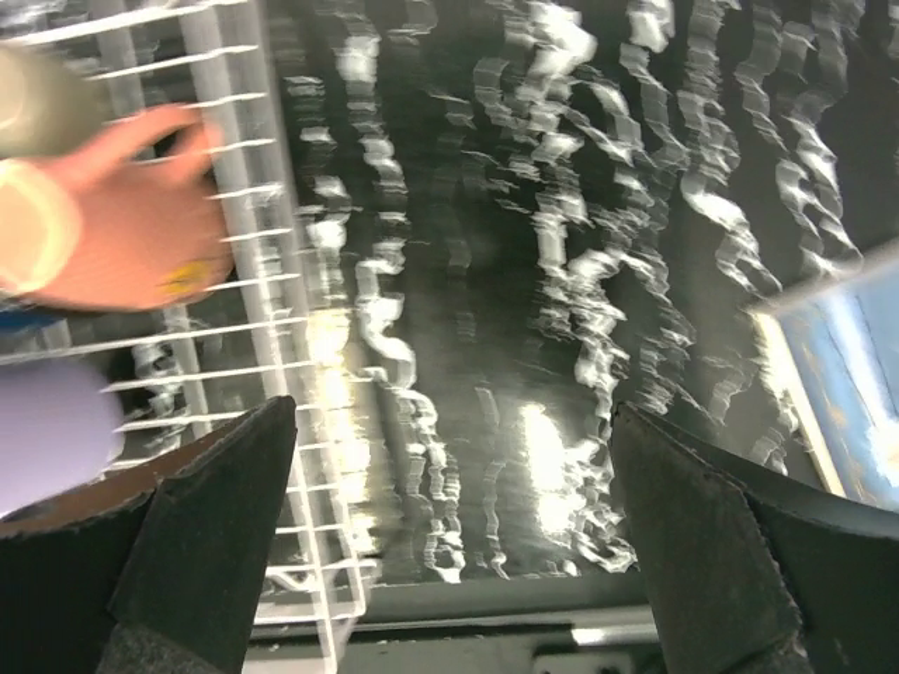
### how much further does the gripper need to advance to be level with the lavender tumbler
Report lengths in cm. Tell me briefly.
Around 7.7 cm to go.

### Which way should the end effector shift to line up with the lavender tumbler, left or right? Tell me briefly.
Hmm, left.

